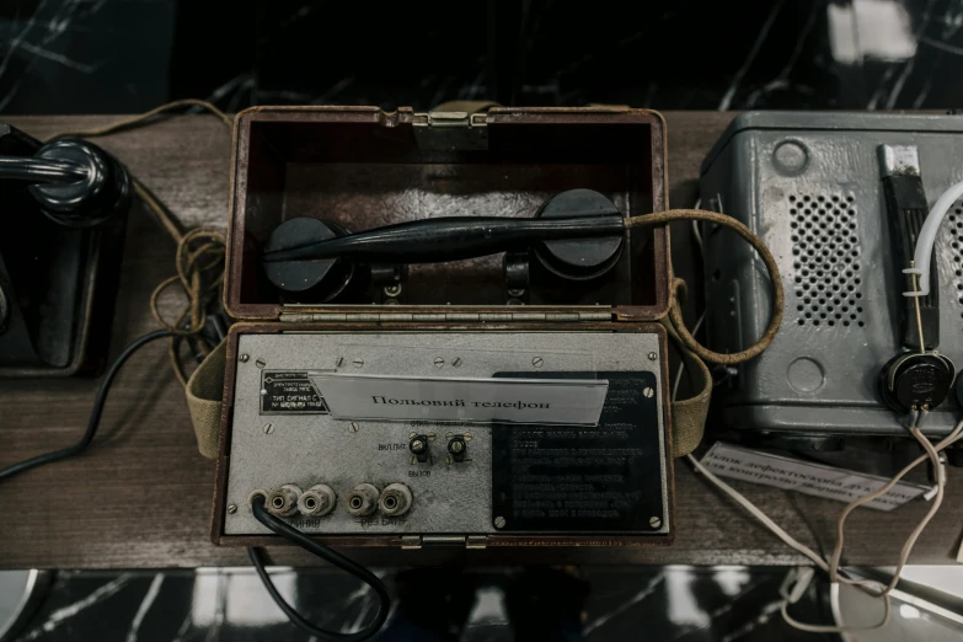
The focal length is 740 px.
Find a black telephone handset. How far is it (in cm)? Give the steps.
Position in the image: (542, 236)
Edges: (262, 261), (624, 229)
Size in the image = sqrt((624 - 262)^2 + (261 - 229)^2) = 363 px
Actual size: about 22.5 cm
Depth = focal length * actual size / size in the image = 740 * 22.5 / 363 = 45.9 cm
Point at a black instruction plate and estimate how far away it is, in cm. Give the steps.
Position in the image: (584, 465)
Edges: (492, 504), (659, 433)
Size in the image = sqrt((659 - 492)^2 + (504 - 433)^2) = 181 px
Actual size: about 10.6 cm
Depth = focal length * actual size / size in the image = 740 * 10.6 / 181 = 43.3 cm
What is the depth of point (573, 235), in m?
0.46
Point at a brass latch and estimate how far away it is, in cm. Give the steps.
Position in the image: (451, 130)
Edges: (415, 129), (487, 132)
Size in the image = sqrt((487 - 415)^2 + (132 - 129)^2) = 72 px
Actual size: about 4.7 cm
Depth = focal length * actual size / size in the image = 740 * 4.7 / 72 = 48.3 cm
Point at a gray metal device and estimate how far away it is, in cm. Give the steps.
Position in the image: (440, 445)
Edges: (230, 431), (665, 438)
Size in the image = sqrt((665 - 230)^2 + (438 - 431)^2) = 435 px
Actual size: about 25.4 cm
Depth = focal length * actual size / size in the image = 740 * 25.4 / 435 = 43.2 cm
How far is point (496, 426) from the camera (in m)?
0.44
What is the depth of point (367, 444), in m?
0.43
